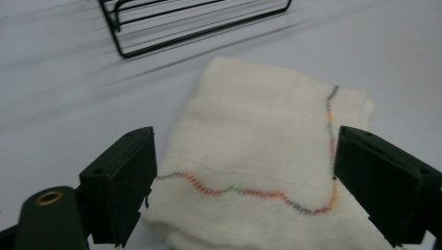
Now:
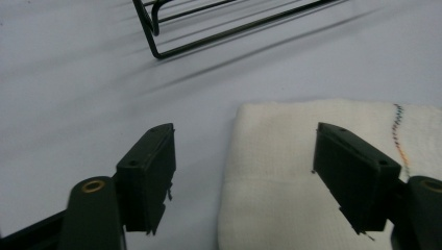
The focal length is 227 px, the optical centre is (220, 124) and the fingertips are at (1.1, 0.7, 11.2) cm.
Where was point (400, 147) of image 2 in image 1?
[331, 113]
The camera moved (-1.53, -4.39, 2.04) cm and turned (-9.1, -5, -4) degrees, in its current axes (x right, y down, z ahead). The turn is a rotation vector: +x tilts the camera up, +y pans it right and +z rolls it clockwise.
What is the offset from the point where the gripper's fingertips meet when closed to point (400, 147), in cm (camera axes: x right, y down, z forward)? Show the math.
Match in image 1: (331, 113)
Lens distortion: small
Without the rotation = (331, 113) rotated by (9.1, 5, 4) degrees = (361, 84)
Disparity in y = 84 − 147 = -63 px
Pixels from centre = 84 − 124 = -40 px
Depth = (focal length × move down − pixels from centre × move ahead) / disparity = (227 × (-4.39) − (-40) × 2.04) / (-63) = (-996.53 − (-81.6)) / (-63) = -914.93 / (-63) = 14.5 cm
Right of the camera ≈ 11.7 cm
Down from the camera ≈ 1.5 cm
From the fingertips = (right, down, depth) − fingertips = (11.7, 1.5, 14.5) − (1.1, 0.7, 11.2) = (10.6, 0.8, 3.3) cm
Between the fingers? no
